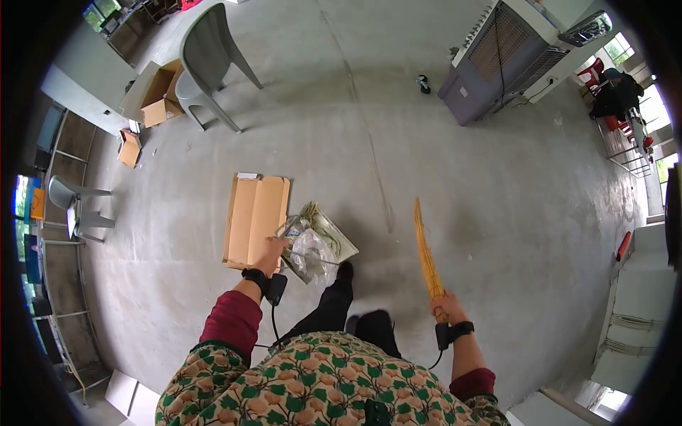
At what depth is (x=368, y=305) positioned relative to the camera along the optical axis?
46.18 inches

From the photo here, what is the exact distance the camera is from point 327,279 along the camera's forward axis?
0.928 m

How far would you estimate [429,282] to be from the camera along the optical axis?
62.8cm

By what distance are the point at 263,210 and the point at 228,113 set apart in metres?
0.768

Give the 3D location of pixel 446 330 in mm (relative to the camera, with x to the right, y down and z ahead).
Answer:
(233, 273, 441)

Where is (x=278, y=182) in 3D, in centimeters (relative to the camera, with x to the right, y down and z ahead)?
(-41.2, -20.0, 121.6)

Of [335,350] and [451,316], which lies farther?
[451,316]

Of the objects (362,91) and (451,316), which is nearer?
(451,316)

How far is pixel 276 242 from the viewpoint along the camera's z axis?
0.519m

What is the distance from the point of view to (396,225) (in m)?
1.237

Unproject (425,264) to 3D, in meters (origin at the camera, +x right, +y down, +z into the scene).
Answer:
(0.265, 0.166, 0.717)

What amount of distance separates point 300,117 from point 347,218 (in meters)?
0.721

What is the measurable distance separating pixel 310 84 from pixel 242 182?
0.808 m

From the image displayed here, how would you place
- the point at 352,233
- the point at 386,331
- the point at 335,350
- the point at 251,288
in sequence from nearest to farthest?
the point at 335,350, the point at 251,288, the point at 386,331, the point at 352,233

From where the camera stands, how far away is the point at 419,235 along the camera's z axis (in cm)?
87.6

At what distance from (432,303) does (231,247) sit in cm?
115.3

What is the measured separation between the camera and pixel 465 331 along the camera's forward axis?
1.307ft

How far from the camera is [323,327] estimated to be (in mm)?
613

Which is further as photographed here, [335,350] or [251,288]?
[251,288]

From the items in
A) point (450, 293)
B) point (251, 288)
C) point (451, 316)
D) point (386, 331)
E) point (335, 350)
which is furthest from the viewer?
point (386, 331)

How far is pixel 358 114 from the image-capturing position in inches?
51.27

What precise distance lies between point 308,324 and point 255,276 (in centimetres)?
25.8

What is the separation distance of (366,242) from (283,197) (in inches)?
21.30
